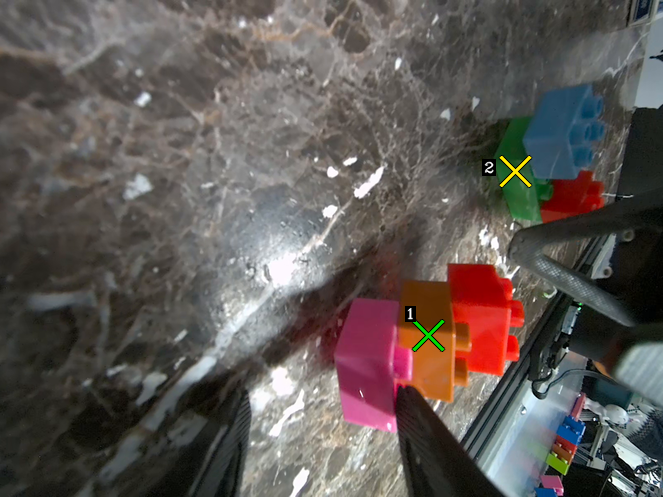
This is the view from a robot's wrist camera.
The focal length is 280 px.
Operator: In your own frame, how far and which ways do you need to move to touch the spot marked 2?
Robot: right 122 millimeters; up 46 millimeters; forward 109 millimeters
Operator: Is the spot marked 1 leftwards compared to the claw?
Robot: nope
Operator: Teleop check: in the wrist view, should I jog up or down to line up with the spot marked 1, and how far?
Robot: up 17 millimeters
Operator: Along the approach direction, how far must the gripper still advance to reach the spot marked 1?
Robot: 10 millimeters
